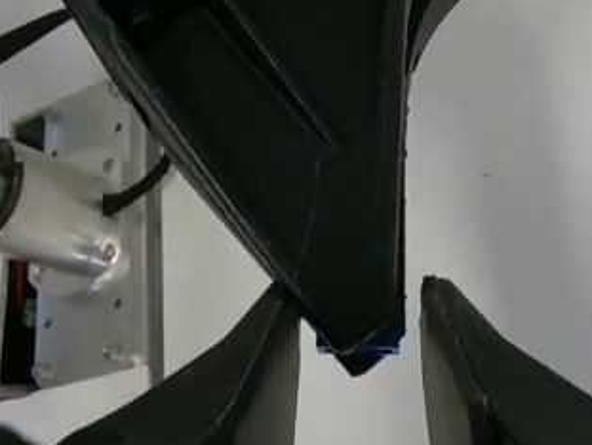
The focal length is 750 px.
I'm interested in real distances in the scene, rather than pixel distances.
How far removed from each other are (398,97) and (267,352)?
0.061m

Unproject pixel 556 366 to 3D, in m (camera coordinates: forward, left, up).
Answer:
(0.324, -0.115, -0.064)

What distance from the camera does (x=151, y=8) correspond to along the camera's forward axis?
5.96 inches

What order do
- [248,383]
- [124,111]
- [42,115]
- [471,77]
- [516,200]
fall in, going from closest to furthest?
[248,383] → [516,200] → [471,77] → [124,111] → [42,115]

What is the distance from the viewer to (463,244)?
36.4cm

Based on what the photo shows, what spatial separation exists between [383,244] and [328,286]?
13 mm

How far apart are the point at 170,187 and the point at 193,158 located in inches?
13.56

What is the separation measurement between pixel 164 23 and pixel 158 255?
0.331 m

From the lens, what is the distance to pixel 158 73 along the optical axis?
152 millimetres

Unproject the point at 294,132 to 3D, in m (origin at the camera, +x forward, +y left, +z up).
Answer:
(0.146, 0.000, 0.018)

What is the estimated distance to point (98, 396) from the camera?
1.530ft

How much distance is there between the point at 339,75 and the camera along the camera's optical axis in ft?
0.490

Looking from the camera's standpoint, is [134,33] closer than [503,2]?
Yes

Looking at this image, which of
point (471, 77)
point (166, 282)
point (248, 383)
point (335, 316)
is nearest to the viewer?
point (248, 383)

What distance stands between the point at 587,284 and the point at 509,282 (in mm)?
36

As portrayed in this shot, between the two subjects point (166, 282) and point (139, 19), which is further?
point (166, 282)

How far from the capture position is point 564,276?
332 millimetres

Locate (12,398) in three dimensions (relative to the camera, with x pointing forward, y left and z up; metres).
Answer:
(0.503, 0.180, -0.112)

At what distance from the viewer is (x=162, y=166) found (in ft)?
1.552

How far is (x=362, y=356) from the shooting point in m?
0.137

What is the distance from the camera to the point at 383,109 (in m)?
0.145

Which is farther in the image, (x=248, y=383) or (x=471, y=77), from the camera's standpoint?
(x=471, y=77)

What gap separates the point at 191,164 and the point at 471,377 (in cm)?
7.5
